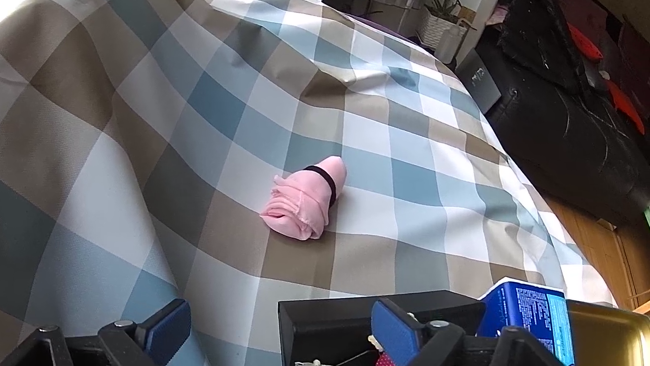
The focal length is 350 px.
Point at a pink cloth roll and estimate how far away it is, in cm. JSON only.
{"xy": [303, 204], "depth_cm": 29.2}
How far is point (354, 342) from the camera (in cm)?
22.8
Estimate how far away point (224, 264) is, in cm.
28.3
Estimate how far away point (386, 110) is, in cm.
44.9
